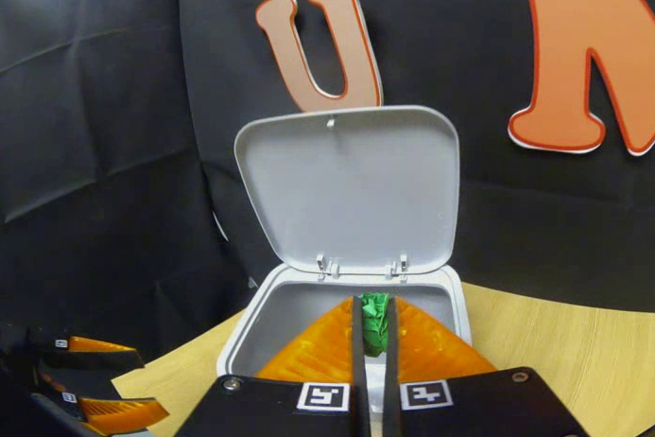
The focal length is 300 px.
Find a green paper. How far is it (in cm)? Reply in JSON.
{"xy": [375, 342], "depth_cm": 11.3}
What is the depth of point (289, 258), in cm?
30.2
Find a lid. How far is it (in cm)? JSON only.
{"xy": [346, 169], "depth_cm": 23.2}
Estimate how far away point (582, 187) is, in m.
0.32
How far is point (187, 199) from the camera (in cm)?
79.7
